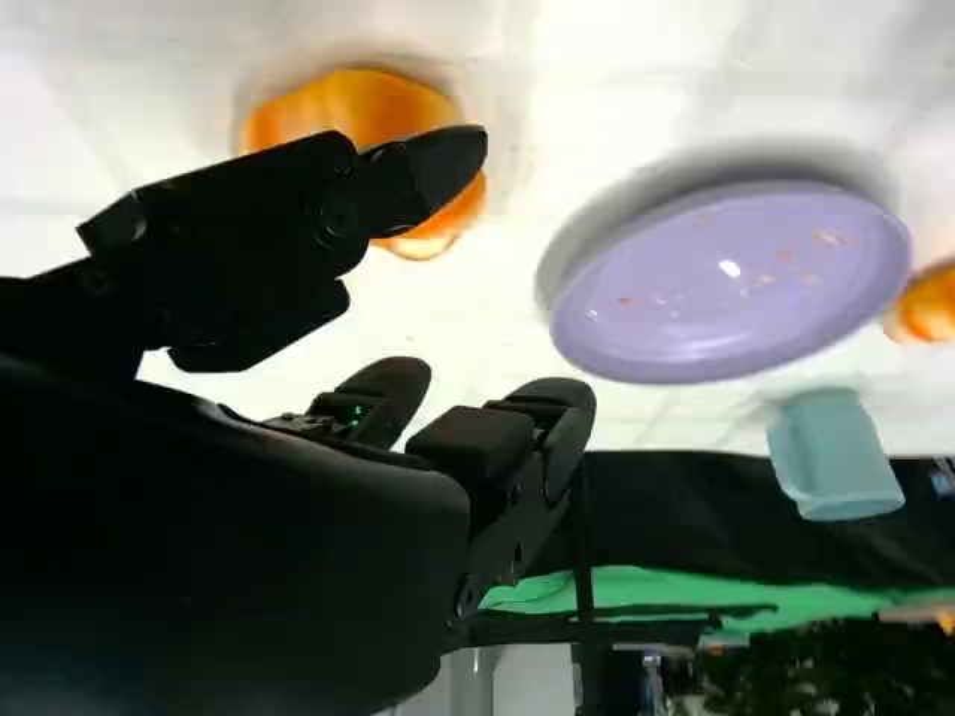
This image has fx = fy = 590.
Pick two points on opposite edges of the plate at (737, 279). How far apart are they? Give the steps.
Actual span ≈ 19.2 cm
Edge pixels: (551, 317), (909, 246)
Span in pixels = sqrt((909 - 551)^2 + (317 - 246)^2) = 365 px
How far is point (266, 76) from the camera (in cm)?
22.6
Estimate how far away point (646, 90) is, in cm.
24.0
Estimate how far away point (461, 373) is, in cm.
44.6
